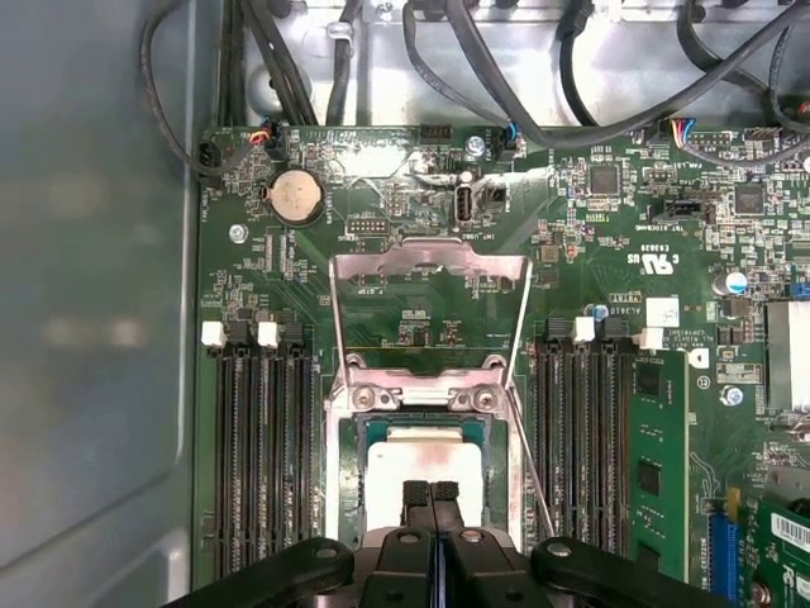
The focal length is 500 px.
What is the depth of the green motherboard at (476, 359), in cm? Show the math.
Real size: about 22.4 cm
Opposite edges: (197, 354), (766, 365)
Size in pixels = sqrt((766 - 197)^2 + (365 - 354)^2) = 569 px
Depth = focal length * real size / size in pixels = 500 * 22.4 / 569 = 19.7 cm
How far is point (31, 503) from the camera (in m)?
0.116
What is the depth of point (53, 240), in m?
0.122
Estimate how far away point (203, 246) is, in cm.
20.0
